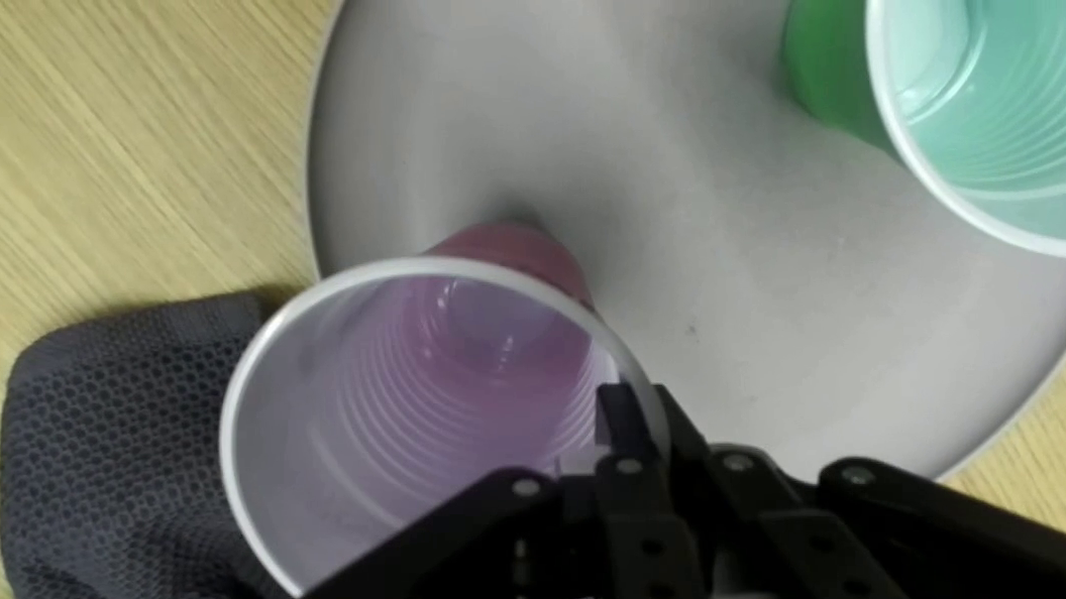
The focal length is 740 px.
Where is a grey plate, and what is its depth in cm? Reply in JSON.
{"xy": [845, 329], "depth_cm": 26.0}
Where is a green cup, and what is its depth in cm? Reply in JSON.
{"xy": [988, 87], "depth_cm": 21.5}
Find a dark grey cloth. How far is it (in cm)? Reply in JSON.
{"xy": [145, 588], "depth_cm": 28.9}
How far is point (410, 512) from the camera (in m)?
0.191
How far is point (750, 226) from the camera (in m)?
0.254
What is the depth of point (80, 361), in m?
0.285
